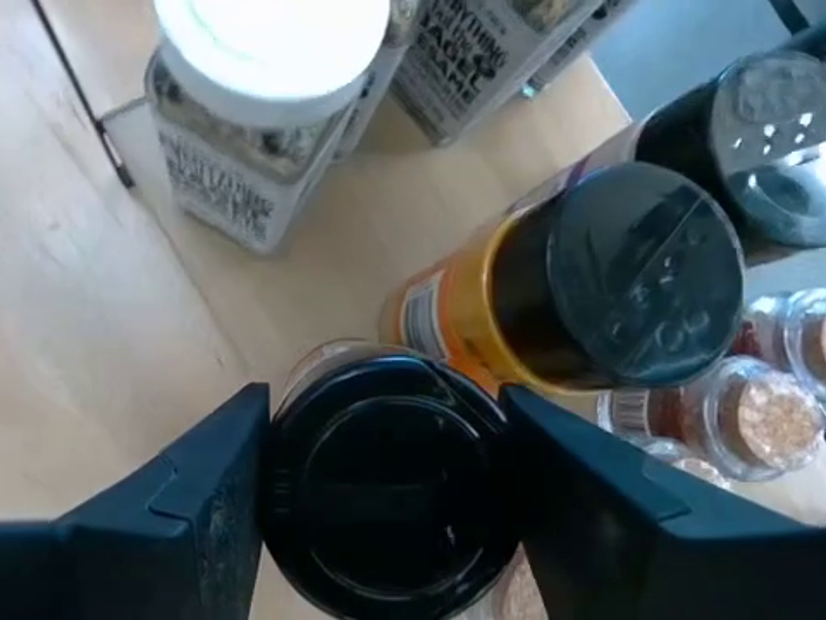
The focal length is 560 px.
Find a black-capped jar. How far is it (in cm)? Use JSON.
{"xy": [374, 500], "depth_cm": 8.5}
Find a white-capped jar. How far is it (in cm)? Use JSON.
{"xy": [264, 104], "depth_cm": 10.2}
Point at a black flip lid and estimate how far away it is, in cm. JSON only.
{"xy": [599, 283], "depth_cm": 10.3}
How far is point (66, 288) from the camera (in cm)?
23.2
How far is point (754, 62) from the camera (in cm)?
11.9
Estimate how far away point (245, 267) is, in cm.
20.2
